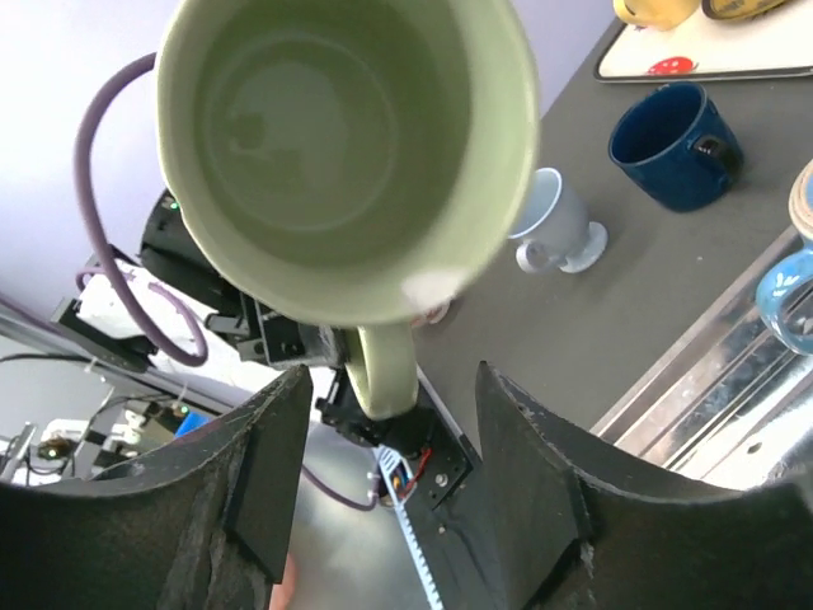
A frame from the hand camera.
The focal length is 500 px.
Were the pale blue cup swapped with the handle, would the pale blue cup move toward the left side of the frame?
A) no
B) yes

B

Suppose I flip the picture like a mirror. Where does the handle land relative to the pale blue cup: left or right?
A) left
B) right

B

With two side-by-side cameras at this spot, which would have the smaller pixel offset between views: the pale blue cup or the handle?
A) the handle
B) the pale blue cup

B

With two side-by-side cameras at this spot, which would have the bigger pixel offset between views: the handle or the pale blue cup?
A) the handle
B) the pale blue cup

A

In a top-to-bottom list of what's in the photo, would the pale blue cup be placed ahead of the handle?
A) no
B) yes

B

